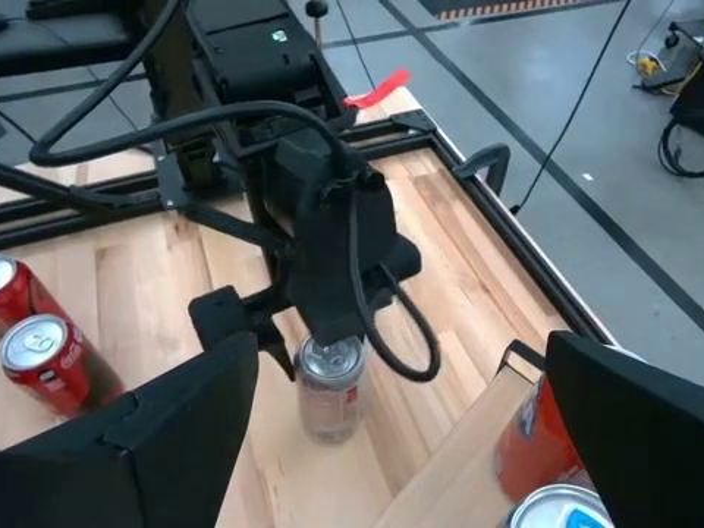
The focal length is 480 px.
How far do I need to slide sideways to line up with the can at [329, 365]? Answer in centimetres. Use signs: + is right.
-3.9
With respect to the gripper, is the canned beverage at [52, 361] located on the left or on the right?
left
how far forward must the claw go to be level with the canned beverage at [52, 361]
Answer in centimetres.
25.0
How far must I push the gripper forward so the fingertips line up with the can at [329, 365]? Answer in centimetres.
25.2
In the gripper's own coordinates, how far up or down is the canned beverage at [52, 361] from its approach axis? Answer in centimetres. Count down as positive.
15.9
